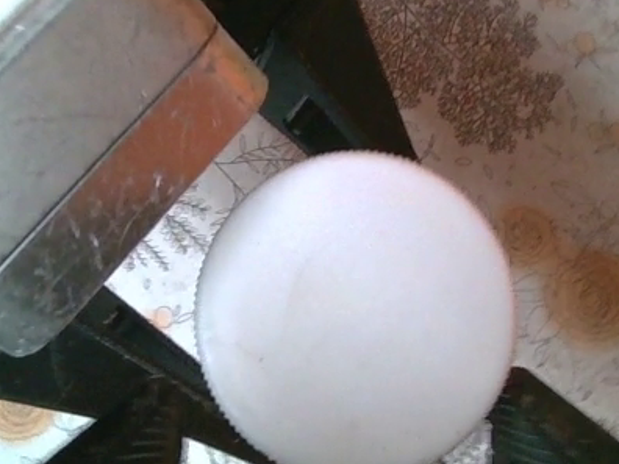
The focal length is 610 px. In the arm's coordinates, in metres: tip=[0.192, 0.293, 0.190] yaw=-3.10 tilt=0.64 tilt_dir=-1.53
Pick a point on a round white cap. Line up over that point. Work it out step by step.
Round white cap: pixel (355, 292)
Going straight down, the gripper lands at: (337, 401)
Gap right in the image ≈ 0.003 m
Gap up in the image ≈ 0.016 m
Image right, in the arm's axes = (cos(yaw), sin(yaw)) = (cos(-3.10), sin(-3.10)) = (-0.999, -0.042)
Image up, in the arm's axes = (-sin(yaw), cos(yaw)) = (0.042, -0.999)
Move = gap right × image right + gap up × image up = 0.003 × (-0.999, -0.042) + 0.016 × (0.042, -0.999) = (-0.002, -0.016) m
Target = tip + move = (0.192, 0.293) + (-0.002, -0.016) = (0.190, 0.277) m
Length of the move = √((-0.002)² + (-0.016)²) = 0.016 m
Lined up before moving (within 0.02 m)? 0.016 < 0.02, so yes
